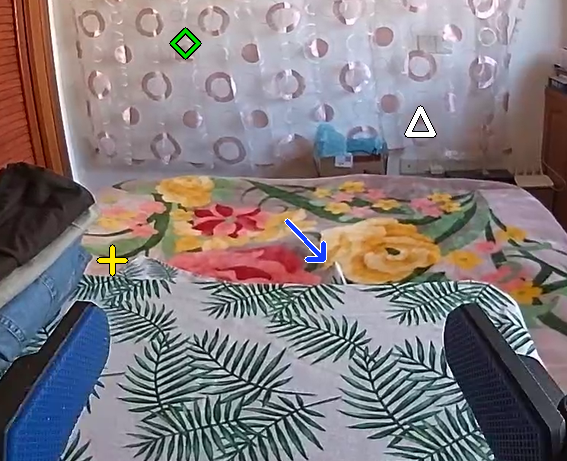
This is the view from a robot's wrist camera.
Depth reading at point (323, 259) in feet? Approximately 4.0 feet
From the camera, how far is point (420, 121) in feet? Approximately 7.0 feet
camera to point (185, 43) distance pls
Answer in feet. Approximately 7.0 feet
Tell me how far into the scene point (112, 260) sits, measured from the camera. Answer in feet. Approximately 3.9 feet
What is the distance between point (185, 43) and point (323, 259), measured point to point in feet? Approximately 4.7 feet
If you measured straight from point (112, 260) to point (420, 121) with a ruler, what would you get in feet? Approximately 5.0 feet
